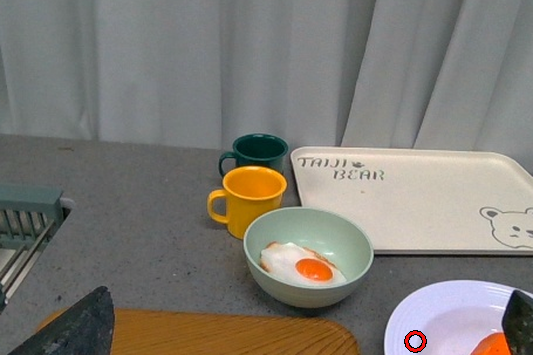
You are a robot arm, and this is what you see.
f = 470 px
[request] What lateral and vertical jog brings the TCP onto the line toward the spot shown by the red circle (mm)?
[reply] right by 128 millimetres, then down by 237 millimetres
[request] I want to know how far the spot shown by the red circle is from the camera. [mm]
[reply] approx. 417 millimetres
